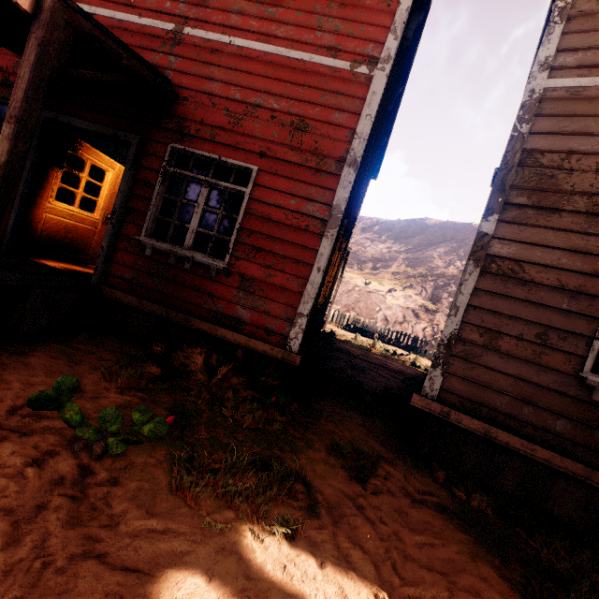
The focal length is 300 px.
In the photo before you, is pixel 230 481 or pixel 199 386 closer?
pixel 230 481

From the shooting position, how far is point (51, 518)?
160cm

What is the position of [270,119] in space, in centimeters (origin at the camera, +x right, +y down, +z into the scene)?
(-41, -257, 428)

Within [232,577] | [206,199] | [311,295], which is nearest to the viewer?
[232,577]

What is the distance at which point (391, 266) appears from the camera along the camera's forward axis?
37.6 metres

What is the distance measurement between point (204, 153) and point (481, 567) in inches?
212

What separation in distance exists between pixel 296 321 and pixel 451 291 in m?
27.5

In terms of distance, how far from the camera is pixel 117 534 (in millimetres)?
1618

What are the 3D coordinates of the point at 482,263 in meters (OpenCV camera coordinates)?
(2.19, -0.43, 3.59)

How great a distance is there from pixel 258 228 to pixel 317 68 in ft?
7.76

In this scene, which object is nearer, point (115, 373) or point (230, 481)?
point (230, 481)

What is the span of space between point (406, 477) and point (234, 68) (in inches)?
227

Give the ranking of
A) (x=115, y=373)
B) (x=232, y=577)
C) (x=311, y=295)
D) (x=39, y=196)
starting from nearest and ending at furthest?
(x=232, y=577) → (x=115, y=373) → (x=311, y=295) → (x=39, y=196)

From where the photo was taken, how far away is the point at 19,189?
4.66 m

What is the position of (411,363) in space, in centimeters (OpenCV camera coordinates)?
(470, 269, 1258)

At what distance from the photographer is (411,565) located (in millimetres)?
2045

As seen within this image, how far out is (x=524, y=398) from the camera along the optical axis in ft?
10.8

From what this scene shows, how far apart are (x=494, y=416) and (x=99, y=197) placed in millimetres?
7491

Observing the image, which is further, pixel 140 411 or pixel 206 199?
pixel 206 199

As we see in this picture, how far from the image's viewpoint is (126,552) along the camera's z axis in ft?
5.12

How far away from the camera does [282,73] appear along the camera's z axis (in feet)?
13.9

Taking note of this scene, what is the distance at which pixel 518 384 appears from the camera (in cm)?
333

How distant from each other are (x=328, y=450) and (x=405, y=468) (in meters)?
0.96
